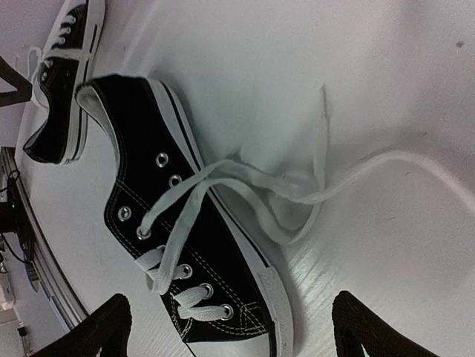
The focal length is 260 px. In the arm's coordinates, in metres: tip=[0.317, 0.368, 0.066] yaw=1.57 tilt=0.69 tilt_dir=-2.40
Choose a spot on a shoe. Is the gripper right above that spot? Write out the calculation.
Shoe: at (64, 62)
Going straight down, the gripper lands at: (288, 261)
Error right in the image ≈ -0.240 m
Error up in the image ≈ 0.192 m
Image right, in the arm's axes = (cos(yaw), sin(yaw)) = (cos(1.57), sin(1.57)) = (0.001, 1.000)
Image up, in the arm's axes = (-sin(yaw), cos(yaw)) = (-1.000, 0.001)
Move = error right × image right + error up × image up = -0.240 × (0.001, 1.000) + 0.192 × (-1.000, 0.001) = (-0.192, -0.240) m
Target = tip + move = (0.317, 0.368) + (-0.192, -0.240) = (0.125, 0.128) m
Length of the move = √((-0.192)² + (-0.240)²) = 0.307 m
Lined up (within 0.02 m)? 0.307 ≥ 0.02, so no
